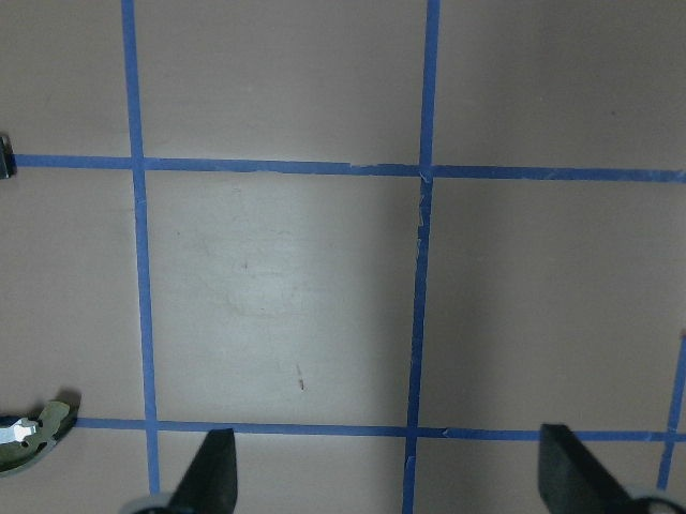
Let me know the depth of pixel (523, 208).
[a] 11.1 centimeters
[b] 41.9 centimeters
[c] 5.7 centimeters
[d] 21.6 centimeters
b
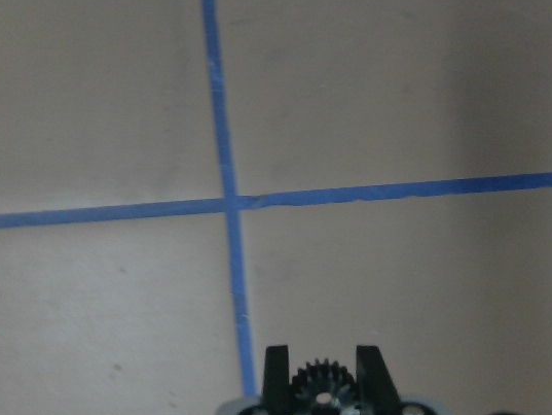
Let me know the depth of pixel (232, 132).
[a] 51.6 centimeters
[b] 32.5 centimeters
b
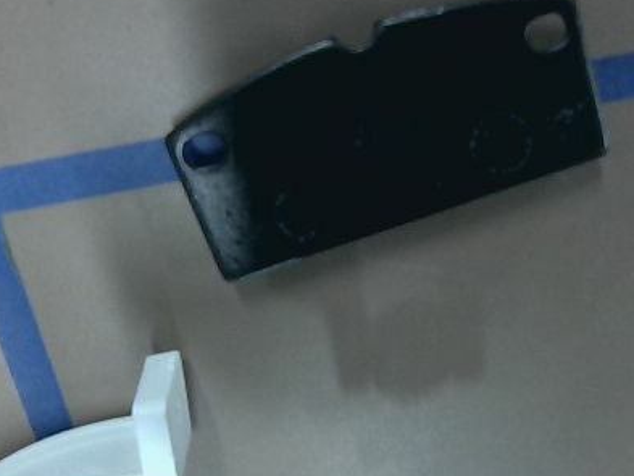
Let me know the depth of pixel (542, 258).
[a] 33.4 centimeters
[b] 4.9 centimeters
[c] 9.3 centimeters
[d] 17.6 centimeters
d
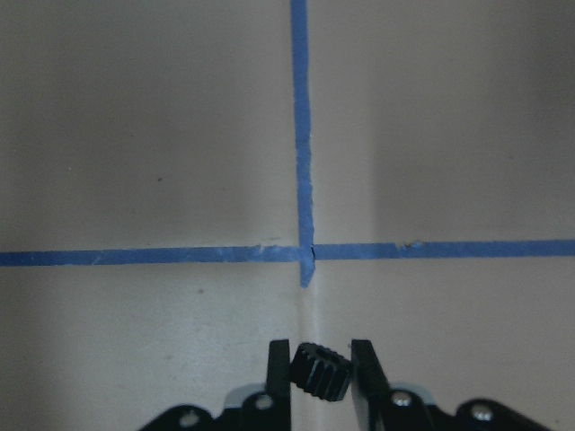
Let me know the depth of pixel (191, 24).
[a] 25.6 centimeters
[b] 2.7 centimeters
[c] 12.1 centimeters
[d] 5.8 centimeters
a
